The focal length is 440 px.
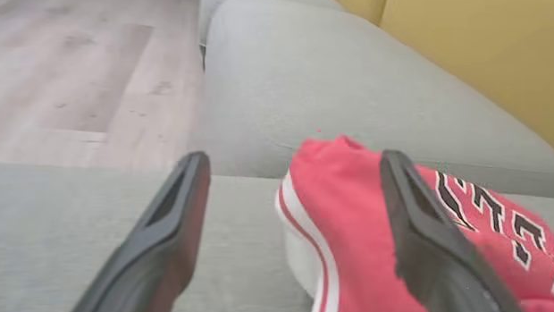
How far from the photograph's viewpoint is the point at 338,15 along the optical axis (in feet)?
4.551

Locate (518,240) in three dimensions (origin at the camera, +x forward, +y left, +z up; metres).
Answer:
(0.241, -0.135, -0.047)

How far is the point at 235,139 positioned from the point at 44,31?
1.589m

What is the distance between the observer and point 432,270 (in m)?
0.078

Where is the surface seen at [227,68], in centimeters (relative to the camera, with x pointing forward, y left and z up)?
(86.5, 9.8, 17.5)

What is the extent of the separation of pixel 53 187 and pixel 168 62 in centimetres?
150.9

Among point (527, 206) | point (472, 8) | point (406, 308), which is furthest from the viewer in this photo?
point (472, 8)

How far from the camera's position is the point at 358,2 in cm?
179.0

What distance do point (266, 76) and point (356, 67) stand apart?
19.7cm

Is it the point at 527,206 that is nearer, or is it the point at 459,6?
the point at 527,206

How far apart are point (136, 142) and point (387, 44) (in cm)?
71.2

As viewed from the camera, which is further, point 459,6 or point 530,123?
point 459,6

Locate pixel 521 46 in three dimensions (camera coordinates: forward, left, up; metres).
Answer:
(0.884, -0.514, 0.229)

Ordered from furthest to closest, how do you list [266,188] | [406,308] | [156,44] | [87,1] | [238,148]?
[87,1], [156,44], [238,148], [266,188], [406,308]

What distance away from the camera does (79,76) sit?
148.1 centimetres

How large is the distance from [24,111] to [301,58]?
824mm

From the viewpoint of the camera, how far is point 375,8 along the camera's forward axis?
1659 millimetres

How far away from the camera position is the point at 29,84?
134.8cm

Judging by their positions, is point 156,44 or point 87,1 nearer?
point 156,44

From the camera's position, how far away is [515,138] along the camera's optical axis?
693 mm

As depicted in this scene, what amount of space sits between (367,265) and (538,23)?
2.859 ft

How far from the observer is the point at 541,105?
0.822 meters

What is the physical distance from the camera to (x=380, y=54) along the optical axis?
982 mm
